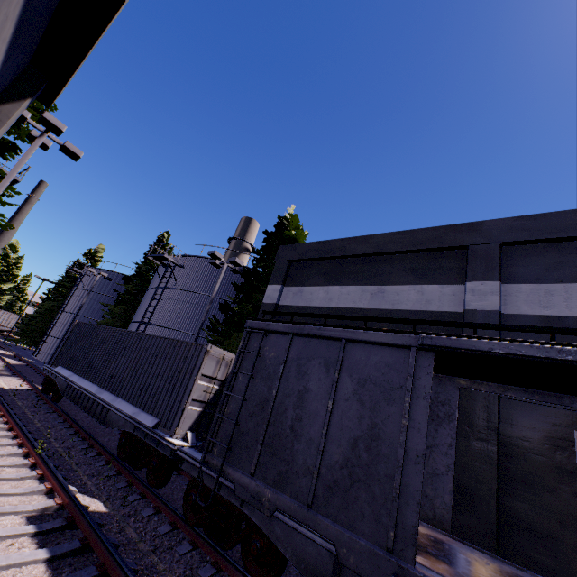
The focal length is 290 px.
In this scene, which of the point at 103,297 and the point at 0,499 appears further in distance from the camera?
the point at 103,297

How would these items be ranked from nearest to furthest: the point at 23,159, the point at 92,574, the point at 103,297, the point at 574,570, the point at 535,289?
the point at 92,574
the point at 574,570
the point at 535,289
the point at 23,159
the point at 103,297

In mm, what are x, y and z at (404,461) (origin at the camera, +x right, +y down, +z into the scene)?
(1751, 2609, 4359)

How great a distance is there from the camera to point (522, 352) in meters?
4.02

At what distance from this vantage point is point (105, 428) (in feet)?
41.4

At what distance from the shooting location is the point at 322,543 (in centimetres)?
450

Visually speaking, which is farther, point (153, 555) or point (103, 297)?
point (103, 297)

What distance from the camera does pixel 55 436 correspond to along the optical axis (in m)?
10.1

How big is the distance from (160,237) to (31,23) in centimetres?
2910

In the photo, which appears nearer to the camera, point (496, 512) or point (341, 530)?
point (341, 530)

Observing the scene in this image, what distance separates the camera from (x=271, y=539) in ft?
16.6

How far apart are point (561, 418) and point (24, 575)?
11061 mm

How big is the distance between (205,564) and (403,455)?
4.50m

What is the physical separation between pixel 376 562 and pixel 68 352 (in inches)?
657

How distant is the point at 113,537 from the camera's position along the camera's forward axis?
5.39m

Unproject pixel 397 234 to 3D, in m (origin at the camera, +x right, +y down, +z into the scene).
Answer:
(4.56, -2.25, 12.12)

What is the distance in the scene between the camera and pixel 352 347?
5660mm

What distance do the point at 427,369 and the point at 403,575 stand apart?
273cm

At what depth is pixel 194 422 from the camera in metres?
8.32

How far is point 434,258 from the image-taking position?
11016 millimetres

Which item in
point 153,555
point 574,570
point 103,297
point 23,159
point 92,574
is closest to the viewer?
point 92,574

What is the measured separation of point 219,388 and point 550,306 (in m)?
10.1

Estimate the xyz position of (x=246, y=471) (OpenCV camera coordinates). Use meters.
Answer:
(-0.83, 3.63, 5.74)
